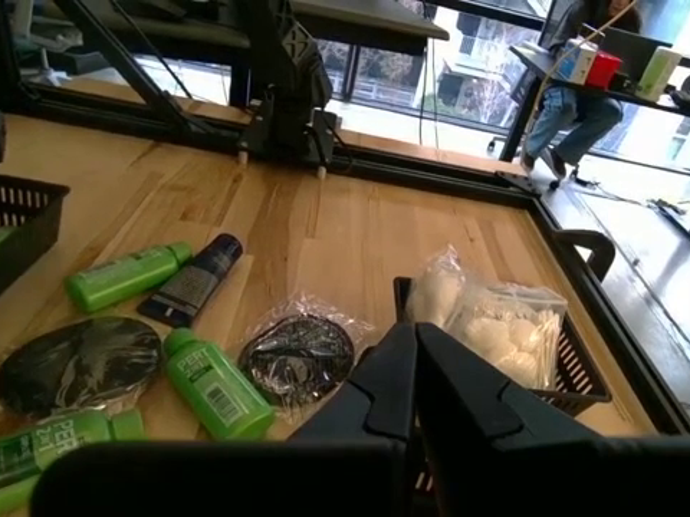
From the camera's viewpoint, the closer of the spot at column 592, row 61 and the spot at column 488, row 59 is the spot at column 592, row 61.
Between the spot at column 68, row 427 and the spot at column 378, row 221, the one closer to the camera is the spot at column 68, row 427.
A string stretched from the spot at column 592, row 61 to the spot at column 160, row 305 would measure 86.8 in.
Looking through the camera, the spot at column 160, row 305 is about 15.0 in away.
